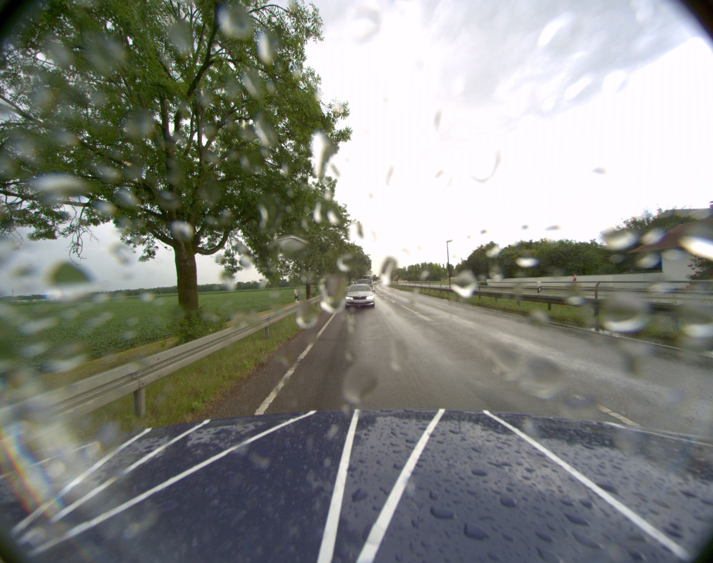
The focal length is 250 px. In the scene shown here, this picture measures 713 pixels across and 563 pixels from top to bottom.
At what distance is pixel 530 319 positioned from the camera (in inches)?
404

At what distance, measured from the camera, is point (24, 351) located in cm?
1217

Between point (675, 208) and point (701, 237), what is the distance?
8.43m

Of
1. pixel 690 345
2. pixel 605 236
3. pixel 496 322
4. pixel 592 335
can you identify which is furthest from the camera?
pixel 605 236

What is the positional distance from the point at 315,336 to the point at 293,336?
0.72 metres

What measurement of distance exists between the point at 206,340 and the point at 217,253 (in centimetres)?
357

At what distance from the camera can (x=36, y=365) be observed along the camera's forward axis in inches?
374

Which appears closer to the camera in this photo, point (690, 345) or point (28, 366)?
point (690, 345)

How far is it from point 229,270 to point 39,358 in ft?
26.0

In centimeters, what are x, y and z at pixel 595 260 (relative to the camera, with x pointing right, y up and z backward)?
(2130, 216, -2249)

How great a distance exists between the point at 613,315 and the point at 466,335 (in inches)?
172

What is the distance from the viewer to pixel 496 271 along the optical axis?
3217cm

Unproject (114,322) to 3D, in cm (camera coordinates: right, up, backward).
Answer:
(-2488, -387, -2558)

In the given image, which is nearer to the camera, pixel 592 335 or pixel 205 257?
pixel 592 335

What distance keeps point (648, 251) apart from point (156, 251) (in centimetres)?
3152

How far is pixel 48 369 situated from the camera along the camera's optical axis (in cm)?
947

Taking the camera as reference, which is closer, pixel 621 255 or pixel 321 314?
pixel 321 314

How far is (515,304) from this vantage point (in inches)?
516

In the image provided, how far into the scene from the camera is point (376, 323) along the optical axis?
32.8 feet

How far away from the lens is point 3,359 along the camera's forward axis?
10.7 m

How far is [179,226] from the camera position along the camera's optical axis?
8.56 meters

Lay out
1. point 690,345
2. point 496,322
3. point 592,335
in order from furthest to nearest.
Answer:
point 496,322 > point 592,335 > point 690,345

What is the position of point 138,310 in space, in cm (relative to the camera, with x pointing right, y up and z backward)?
(-3706, -448, -4225)
